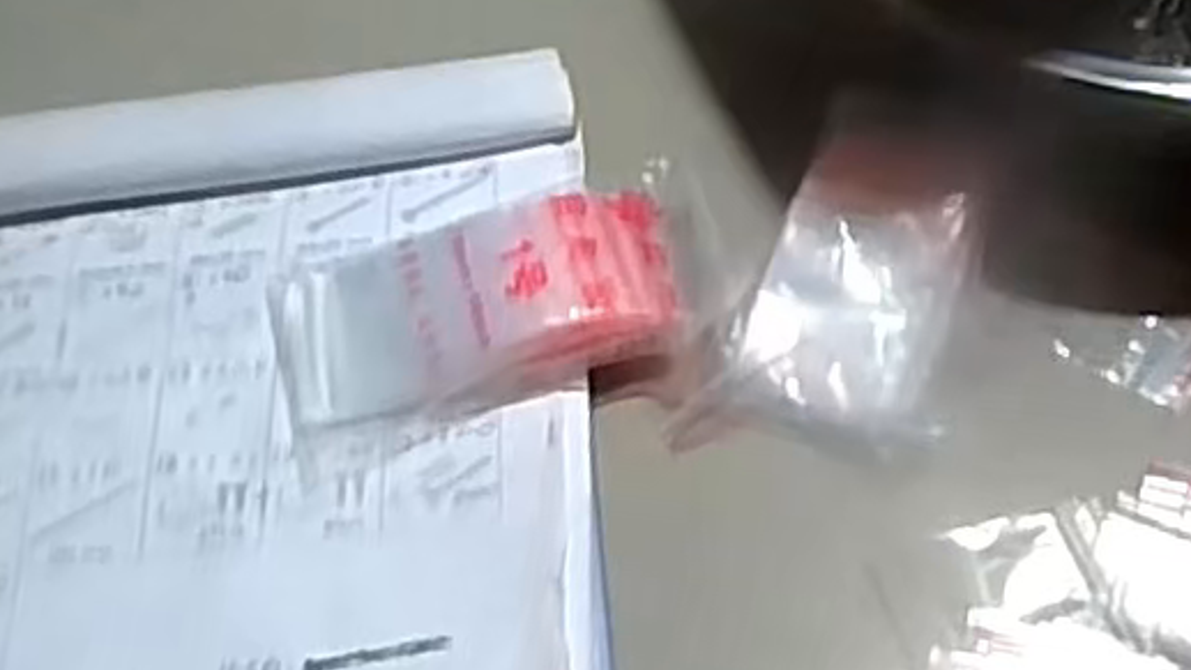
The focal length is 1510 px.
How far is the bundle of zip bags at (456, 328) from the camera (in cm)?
45.2
